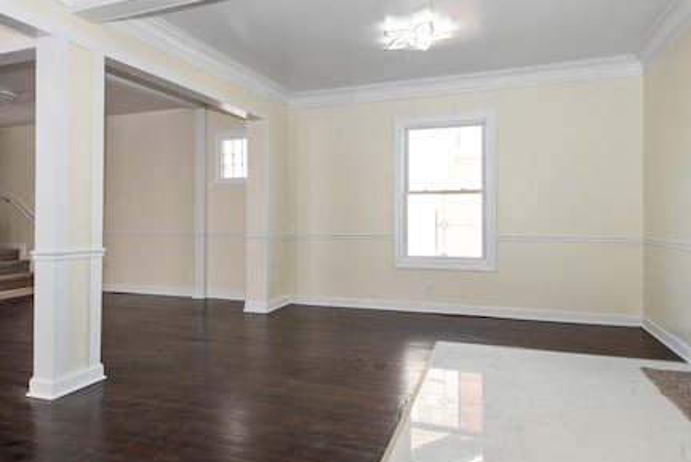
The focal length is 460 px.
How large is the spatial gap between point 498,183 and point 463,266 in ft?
3.36

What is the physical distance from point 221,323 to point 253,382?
6.16 feet

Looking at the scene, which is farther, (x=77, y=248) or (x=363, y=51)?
(x=363, y=51)

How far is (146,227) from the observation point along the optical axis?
22.6ft

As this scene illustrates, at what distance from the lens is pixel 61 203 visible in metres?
2.90

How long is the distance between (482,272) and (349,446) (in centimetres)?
343

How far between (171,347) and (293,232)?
2.41 metres

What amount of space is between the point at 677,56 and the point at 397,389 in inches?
138

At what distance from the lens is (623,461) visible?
7.21ft

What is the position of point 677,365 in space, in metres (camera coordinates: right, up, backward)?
(2.51, -1.01, -3.62)

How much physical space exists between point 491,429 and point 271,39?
11.3 feet

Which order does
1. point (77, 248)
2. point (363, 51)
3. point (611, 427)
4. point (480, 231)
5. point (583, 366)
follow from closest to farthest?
1. point (611, 427)
2. point (77, 248)
3. point (583, 366)
4. point (363, 51)
5. point (480, 231)

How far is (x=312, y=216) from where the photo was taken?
19.6 feet

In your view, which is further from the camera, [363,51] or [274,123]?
[274,123]

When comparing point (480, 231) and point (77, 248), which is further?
point (480, 231)

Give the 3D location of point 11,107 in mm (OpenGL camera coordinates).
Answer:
(-4803, 1775, -6431)

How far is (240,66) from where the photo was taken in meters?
4.67

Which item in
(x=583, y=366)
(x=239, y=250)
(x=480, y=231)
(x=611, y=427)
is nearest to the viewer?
(x=611, y=427)

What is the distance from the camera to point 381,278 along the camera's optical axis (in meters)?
5.71

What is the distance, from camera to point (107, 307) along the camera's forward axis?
18.7 feet

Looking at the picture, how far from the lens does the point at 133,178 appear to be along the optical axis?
6.96 meters

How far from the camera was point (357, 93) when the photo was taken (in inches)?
222

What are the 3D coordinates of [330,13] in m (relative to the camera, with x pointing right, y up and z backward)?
(-0.12, 1.69, -3.52)
